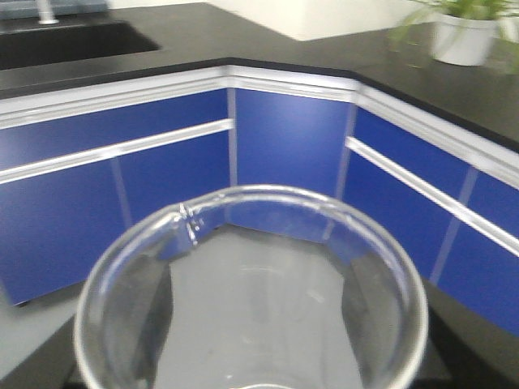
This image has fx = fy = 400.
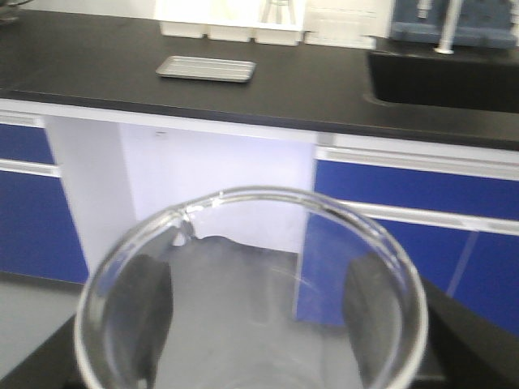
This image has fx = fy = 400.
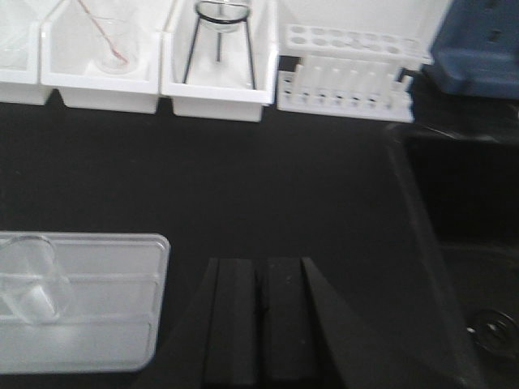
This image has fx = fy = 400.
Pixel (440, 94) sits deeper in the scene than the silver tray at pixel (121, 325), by 33.4 centimeters.
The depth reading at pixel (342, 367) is 7.1 centimeters.
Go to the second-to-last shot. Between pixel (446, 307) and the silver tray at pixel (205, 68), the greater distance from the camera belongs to the silver tray at pixel (205, 68).
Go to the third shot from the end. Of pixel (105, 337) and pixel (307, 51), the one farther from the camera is pixel (307, 51).
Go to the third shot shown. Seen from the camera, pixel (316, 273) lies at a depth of 10.9 centimeters.
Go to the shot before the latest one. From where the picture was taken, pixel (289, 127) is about 87.0 centimeters away.
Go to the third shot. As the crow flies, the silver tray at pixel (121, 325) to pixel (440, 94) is 62.8 centimeters.
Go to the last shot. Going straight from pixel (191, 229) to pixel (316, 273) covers 37.2 centimeters.
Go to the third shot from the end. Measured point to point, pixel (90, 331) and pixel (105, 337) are 0.4 centimeters apart.
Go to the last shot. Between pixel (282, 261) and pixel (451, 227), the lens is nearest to pixel (282, 261).
